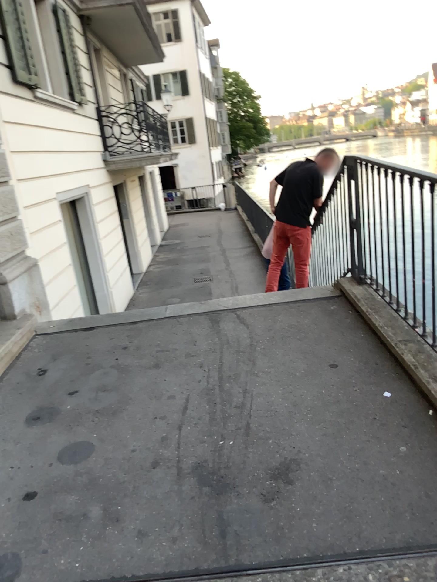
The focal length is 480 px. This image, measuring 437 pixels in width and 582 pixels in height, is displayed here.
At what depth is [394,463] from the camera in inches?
84.4

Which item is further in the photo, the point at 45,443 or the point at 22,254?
the point at 22,254

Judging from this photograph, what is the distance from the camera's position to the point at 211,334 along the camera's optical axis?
12.1ft

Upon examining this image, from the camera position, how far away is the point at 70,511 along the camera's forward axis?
207 cm

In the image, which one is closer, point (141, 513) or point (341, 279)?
point (141, 513)

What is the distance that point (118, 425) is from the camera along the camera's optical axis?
8.68ft

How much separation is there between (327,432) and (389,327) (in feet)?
3.39

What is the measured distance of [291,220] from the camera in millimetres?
4961

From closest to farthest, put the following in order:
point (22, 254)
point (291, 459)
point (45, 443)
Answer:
point (291, 459)
point (45, 443)
point (22, 254)

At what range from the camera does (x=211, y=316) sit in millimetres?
4051

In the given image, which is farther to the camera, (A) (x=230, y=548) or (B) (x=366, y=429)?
(B) (x=366, y=429)

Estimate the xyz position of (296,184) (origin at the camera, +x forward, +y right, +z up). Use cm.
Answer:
(488, 77, 106)

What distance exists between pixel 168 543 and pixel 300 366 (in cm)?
145

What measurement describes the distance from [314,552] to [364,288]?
88.5 inches

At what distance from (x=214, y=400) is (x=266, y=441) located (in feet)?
1.60

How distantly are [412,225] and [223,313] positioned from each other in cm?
174

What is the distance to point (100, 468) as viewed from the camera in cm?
232

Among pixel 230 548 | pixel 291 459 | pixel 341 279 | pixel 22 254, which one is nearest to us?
pixel 230 548

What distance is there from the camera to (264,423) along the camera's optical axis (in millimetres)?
2525

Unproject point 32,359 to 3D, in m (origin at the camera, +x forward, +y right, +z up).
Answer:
(3.60, -1.40, -0.52)

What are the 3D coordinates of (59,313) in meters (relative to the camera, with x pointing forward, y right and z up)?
(4.71, -1.56, -0.24)

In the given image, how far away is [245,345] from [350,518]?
1629 millimetres

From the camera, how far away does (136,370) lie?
3238 mm
